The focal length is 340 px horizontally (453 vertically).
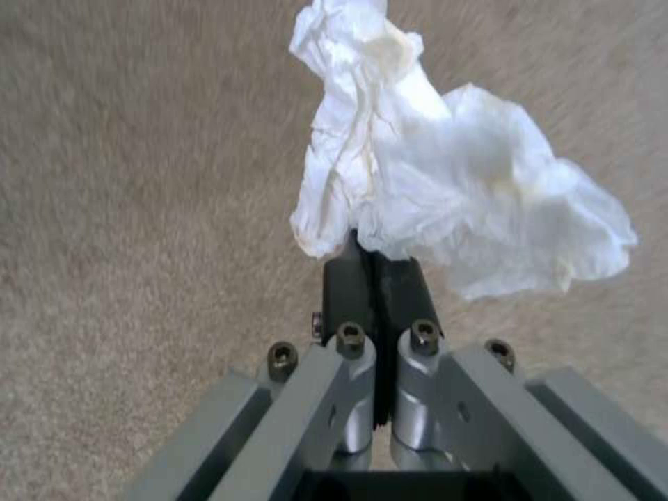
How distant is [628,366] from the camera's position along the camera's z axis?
251 mm

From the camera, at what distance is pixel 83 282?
159 millimetres

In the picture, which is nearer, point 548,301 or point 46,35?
point 46,35

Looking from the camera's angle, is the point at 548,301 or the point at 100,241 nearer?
the point at 100,241

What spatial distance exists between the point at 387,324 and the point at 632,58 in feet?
0.896

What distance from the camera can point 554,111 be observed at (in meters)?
0.228

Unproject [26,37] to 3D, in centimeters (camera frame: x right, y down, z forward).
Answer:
(-14.0, -7.2, 15.4)

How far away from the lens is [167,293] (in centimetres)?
16.9

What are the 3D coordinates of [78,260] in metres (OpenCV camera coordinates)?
(-0.121, 0.004, 0.159)

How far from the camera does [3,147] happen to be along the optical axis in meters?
0.152

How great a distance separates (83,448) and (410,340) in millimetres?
164

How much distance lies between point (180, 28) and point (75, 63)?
0.049 m

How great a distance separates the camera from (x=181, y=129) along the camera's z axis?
16.8cm

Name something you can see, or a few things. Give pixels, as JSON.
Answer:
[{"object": "crumpled white tissue", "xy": [445, 181]}]

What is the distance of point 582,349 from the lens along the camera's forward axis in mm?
239

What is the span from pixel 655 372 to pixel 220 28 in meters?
0.352

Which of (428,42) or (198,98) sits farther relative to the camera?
(428,42)

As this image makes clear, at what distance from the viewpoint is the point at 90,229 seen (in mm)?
160
